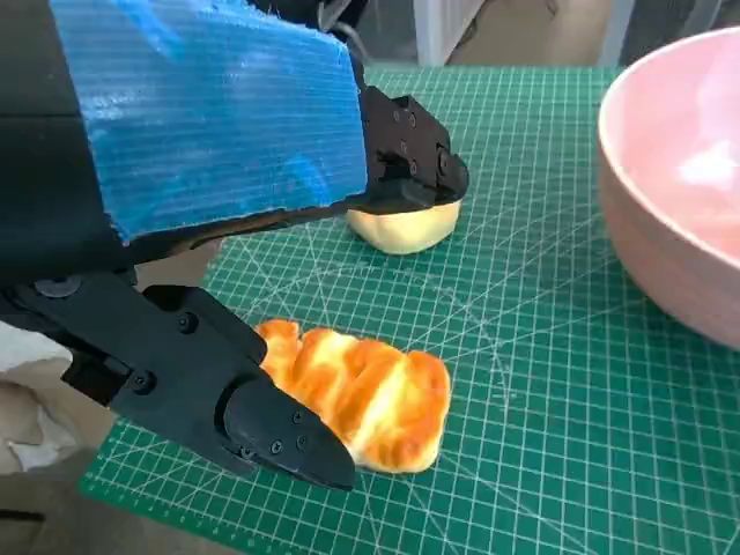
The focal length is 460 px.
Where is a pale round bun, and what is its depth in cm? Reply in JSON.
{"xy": [394, 234], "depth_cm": 28.2}
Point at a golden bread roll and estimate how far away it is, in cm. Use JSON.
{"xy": [382, 398], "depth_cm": 19.5}
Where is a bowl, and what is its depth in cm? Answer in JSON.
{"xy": [668, 116], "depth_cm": 26.3}
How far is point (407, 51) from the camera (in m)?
1.68
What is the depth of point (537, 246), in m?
0.29
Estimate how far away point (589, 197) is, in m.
0.31
